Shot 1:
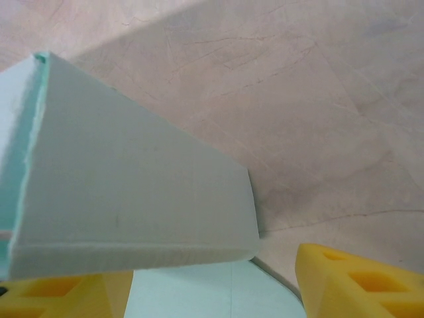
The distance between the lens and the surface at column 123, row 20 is 20.6 cm.
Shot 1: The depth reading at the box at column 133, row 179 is 6.6 cm.
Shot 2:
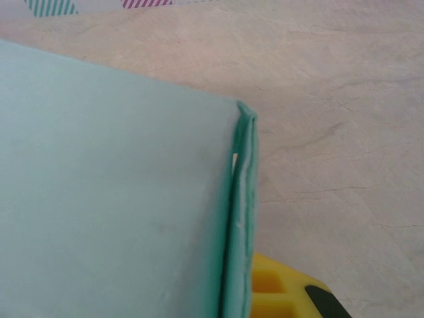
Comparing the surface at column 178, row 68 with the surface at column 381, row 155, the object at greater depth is the surface at column 178, row 68.
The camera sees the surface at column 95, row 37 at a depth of 39.8 cm.
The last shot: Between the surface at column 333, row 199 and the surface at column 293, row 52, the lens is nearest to the surface at column 333, row 199.
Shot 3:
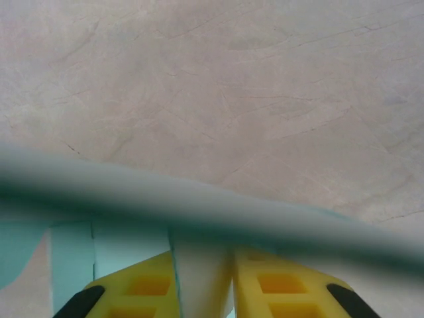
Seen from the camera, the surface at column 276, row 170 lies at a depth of 19.4 cm.
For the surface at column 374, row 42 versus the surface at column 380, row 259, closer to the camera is the surface at column 380, row 259.
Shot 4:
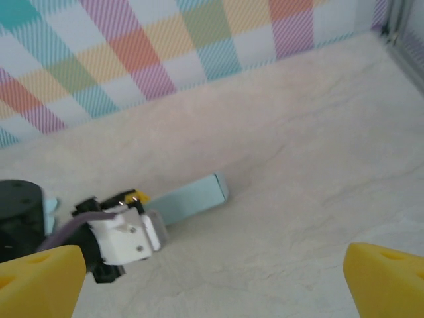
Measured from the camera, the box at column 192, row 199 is 38.4 cm away.
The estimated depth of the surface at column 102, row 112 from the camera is 72.8 cm.
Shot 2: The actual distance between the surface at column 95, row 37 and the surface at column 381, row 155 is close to 41.4 cm.
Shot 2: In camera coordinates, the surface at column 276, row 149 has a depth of 25.1 cm.
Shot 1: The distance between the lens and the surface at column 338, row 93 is 11.5 cm.
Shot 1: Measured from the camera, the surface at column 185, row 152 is 8.9 cm away.
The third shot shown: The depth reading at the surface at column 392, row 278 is 16.0 cm.
